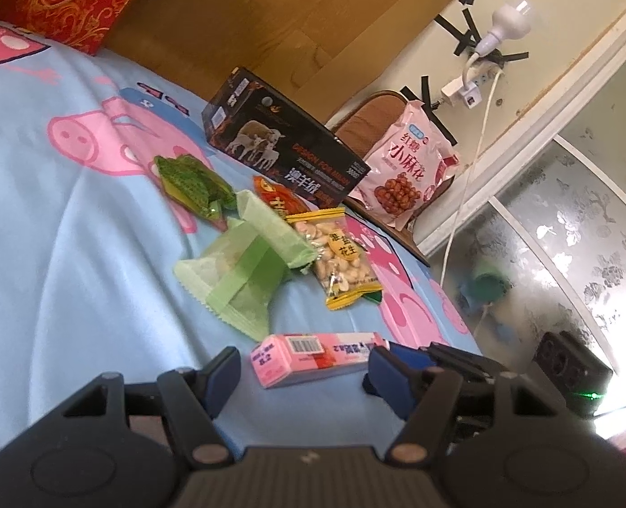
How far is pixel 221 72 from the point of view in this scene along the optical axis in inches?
18.35

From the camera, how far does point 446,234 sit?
840 mm

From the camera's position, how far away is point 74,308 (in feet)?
0.363

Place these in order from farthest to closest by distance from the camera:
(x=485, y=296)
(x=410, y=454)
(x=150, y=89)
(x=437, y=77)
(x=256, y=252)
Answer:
(x=485, y=296)
(x=437, y=77)
(x=150, y=89)
(x=256, y=252)
(x=410, y=454)

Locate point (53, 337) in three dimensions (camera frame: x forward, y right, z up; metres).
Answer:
(0.096, -0.098, -0.030)

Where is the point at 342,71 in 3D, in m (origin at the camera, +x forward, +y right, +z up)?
(0.522, 0.052, 0.318)

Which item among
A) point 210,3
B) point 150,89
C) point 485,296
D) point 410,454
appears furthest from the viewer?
point 485,296

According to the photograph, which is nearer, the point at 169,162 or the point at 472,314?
the point at 169,162

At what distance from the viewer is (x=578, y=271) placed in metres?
0.573

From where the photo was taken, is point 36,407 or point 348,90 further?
point 348,90

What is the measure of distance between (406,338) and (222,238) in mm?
229

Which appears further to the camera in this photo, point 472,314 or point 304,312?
point 472,314

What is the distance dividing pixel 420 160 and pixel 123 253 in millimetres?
569

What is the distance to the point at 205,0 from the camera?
372mm

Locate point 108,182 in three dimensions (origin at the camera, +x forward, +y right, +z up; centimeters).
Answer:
(17.0, -12.1, 4.5)

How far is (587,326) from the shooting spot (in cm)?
52.2

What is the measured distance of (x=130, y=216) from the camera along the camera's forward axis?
0.168 meters

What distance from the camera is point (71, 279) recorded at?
0.383 feet

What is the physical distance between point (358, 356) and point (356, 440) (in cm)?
5.3

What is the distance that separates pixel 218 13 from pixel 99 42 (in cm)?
19.1

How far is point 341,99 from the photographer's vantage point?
56.7cm

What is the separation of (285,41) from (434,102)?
342 millimetres

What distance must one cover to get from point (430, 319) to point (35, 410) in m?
0.456
